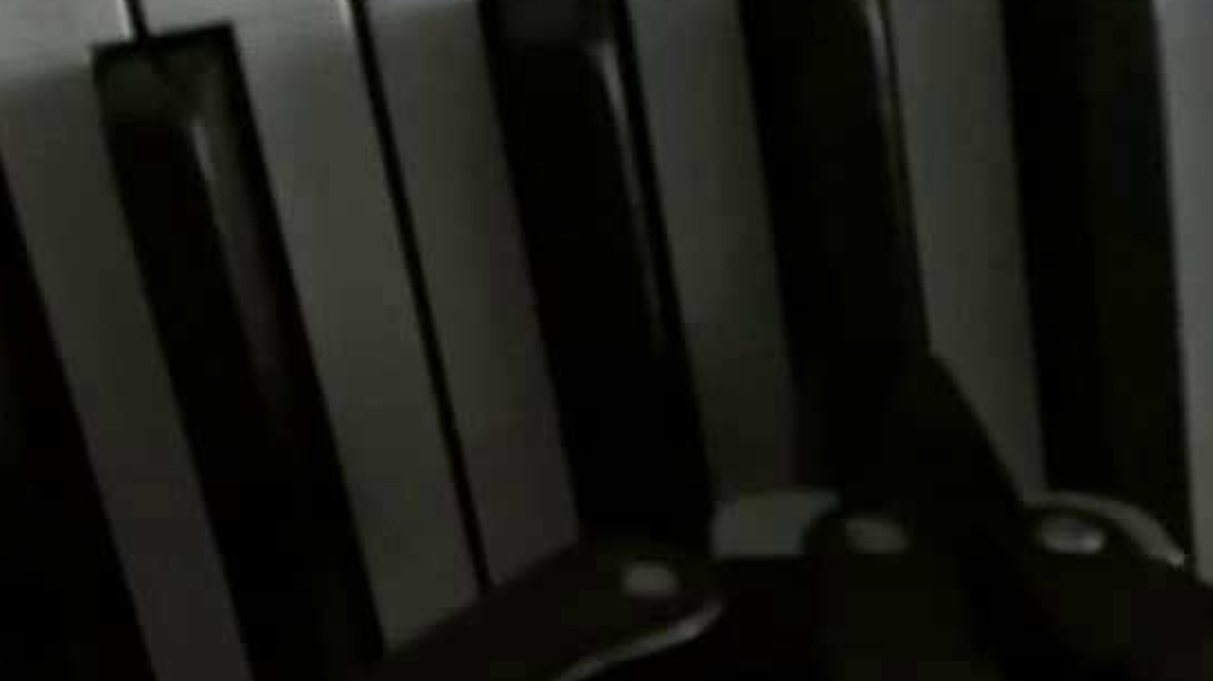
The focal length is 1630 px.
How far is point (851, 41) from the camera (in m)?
0.165
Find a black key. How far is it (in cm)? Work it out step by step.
Location: (170, 83)
Endpoints: (174, 387), (310, 353)
Span in pixels = sqrt((310 - 174)^2 + (387 - 353)^2) = 140 px
True span: about 1.5 cm
Distance = focal length * true span / span in pixels = 1630 * 1.5 / 140 = 17.5 cm
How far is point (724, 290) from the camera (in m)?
0.180
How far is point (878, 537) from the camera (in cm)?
12.7
